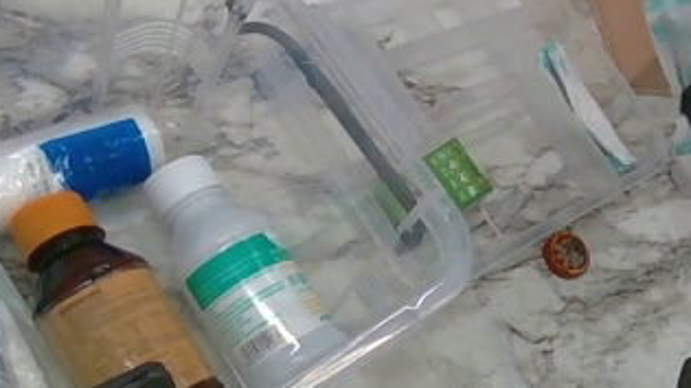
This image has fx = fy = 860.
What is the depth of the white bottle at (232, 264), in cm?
32.8
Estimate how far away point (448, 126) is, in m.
0.465
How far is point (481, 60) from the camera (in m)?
0.496
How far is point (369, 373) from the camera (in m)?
0.385
